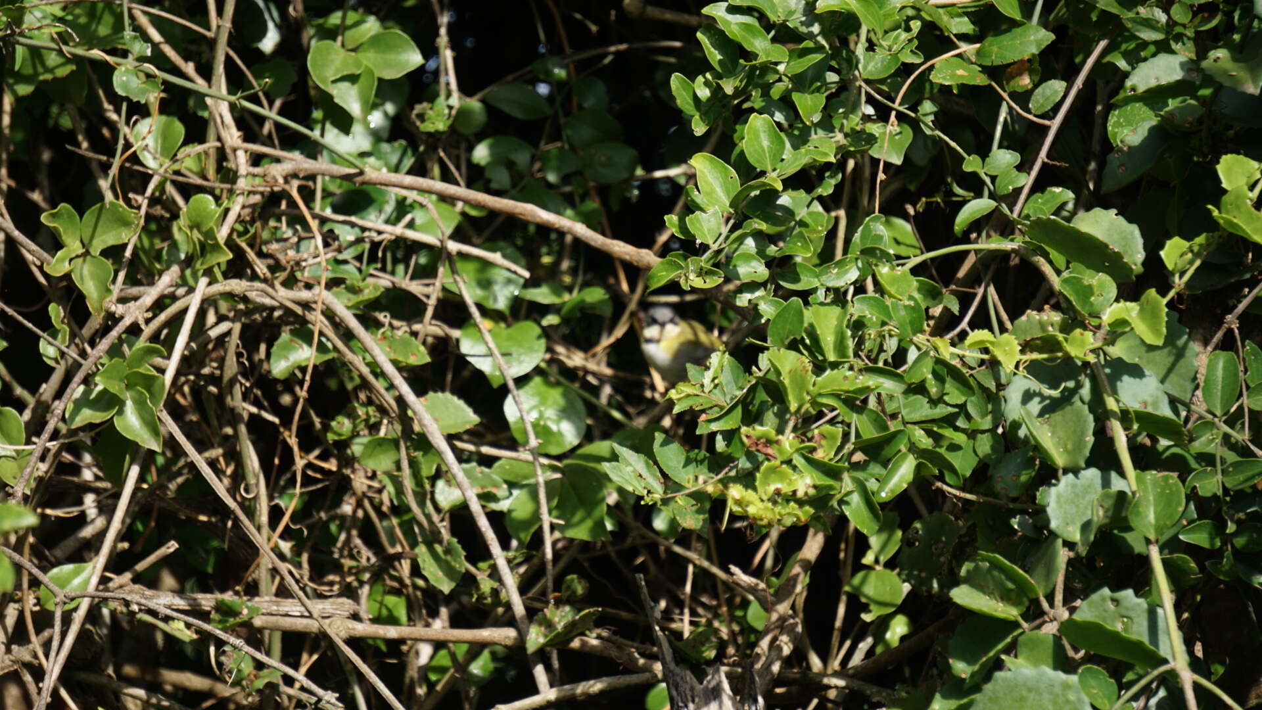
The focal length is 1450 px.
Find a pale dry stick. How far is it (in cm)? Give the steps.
Position in the image: (119, 511)
Endpoints: (39, 708), (206, 279)
Span in the image = √((206 − 39)² + (708 − 279)²) = 460 px
Actual span ≈ 34.3 cm
Depth = focal length × actual span ÷ span in the image = 1450 × 34.3 ÷ 460 = 108.1 cm
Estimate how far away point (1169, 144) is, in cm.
100.9
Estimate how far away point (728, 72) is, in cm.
103.8
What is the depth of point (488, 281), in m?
1.28
